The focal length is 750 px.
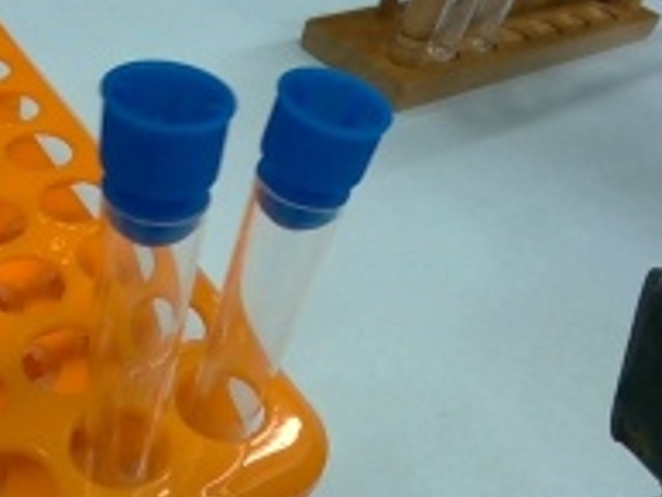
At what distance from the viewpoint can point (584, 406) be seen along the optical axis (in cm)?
24.5

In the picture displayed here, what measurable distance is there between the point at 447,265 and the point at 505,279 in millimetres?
21

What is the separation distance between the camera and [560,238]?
31.3 cm

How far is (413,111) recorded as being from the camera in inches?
14.28

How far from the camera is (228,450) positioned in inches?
5.41

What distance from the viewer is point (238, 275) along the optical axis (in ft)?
0.401

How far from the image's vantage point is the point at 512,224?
1.021 ft

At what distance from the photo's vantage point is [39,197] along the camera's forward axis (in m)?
0.175

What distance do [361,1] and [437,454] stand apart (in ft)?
1.010

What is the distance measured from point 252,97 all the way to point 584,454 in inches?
7.73

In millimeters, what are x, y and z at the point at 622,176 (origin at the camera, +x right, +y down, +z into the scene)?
(127, -32, 365)

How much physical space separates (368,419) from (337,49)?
0.691ft

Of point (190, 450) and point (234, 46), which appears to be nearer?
point (190, 450)

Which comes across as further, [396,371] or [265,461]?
[396,371]

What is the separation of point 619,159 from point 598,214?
56 millimetres

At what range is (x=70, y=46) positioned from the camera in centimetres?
32.9

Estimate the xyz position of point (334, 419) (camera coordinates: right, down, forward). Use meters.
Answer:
(0.000, 0.048, 0.213)

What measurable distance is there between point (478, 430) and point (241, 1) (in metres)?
0.279

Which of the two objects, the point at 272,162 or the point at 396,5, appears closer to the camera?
the point at 272,162

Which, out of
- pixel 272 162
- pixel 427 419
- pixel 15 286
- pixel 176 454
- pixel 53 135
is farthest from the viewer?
pixel 427 419

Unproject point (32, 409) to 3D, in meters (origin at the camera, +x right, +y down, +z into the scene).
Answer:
(-0.055, 0.030, 0.130)

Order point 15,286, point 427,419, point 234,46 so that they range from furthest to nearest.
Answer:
1. point 234,46
2. point 427,419
3. point 15,286

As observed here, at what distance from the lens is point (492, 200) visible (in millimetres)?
322
